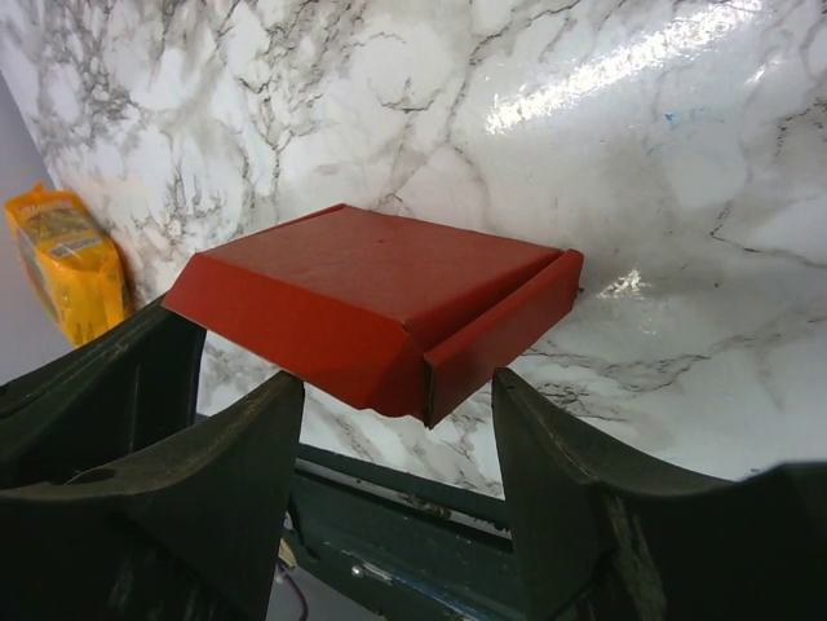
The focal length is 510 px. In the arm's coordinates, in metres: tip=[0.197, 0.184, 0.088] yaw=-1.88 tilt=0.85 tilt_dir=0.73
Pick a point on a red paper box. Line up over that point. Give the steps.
Red paper box: pixel (394, 313)
Where the gripper would land: (536, 299)
Offset right in the picture ≈ 0.006 m (measured in the arm's xy plane; from this camera angle, the point appears left of the landing spot)
Offset up in the picture ≈ 0.025 m (measured in the arm's xy plane; from this camera angle, the point appears below the landing spot)
Picture right, in the arm's axes = (cos(yaw), sin(yaw)) = (cos(-1.88), sin(-1.88)) = (-0.304, -0.953)
Picture up, in the arm's axes = (-sin(yaw), cos(yaw)) = (0.953, -0.304)
Move = offset right × picture right + offset up × picture up = 0.006 × (-0.304, -0.953) + 0.025 × (0.953, -0.304) = (0.022, -0.013) m
New position = tip + move = (0.197, 0.184) + (0.022, -0.013) = (0.219, 0.171) m
Length of the move = √(0.022² + (-0.013)²) = 0.026 m
Lined up already (within 0.02 m)? 0.026 ≥ 0.02, so no
